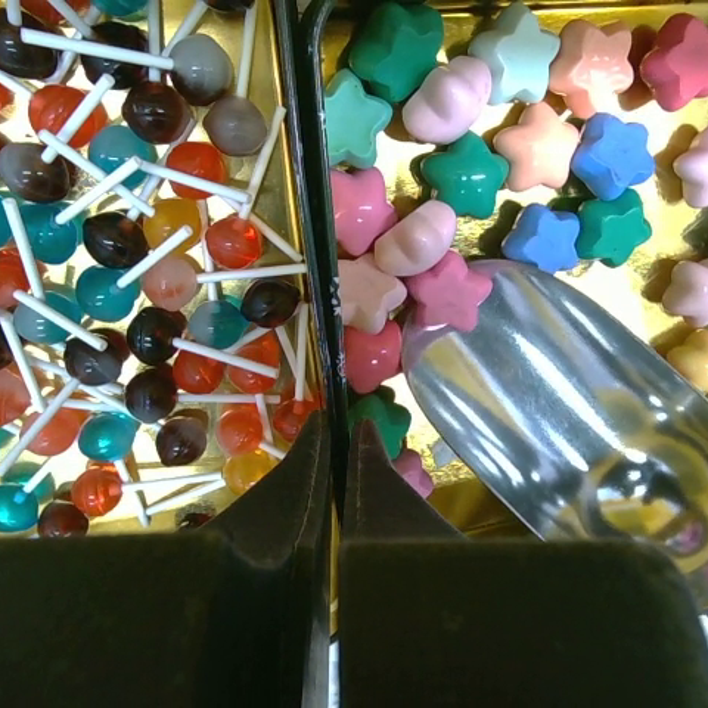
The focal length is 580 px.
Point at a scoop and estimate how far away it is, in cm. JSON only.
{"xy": [565, 412], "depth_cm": 16.4}
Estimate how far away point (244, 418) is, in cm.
16.9
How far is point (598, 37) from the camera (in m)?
0.15
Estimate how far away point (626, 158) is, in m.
0.16
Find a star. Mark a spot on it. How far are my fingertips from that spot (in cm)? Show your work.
Where the fingertips would meet: pixel (352, 434), depth ≈ 14.9 cm
Star: pixel (518, 50), depth ≈ 15.1 cm
Forward = object depth - fingertip depth = 15.1 - 14.9 = 0.2 cm
Right of the fingertips ≈ 4.4 cm
Down from the fingertips ≈ -10.1 cm
Straight-line distance = √(forward² + right² + down²) = √(0.2² + 4.4² + (-10.1)²) = 11.0 cm
